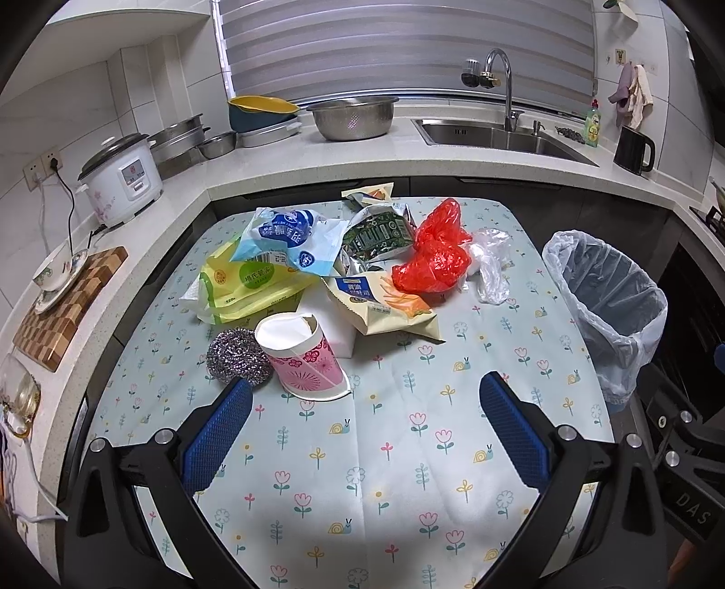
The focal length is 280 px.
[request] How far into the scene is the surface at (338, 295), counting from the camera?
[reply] roughly 26.2 cm
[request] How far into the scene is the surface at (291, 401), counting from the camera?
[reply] roughly 26.5 cm
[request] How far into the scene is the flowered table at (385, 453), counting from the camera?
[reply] roughly 21.8 cm
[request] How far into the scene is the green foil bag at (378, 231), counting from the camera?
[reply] roughly 38.3 cm
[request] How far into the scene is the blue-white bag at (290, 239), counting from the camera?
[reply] roughly 26.8 cm
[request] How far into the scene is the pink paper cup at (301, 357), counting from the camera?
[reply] roughly 22.0 cm
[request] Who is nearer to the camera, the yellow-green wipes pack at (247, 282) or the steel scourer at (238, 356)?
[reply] the steel scourer
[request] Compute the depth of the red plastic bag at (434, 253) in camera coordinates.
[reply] roughly 30.5 cm
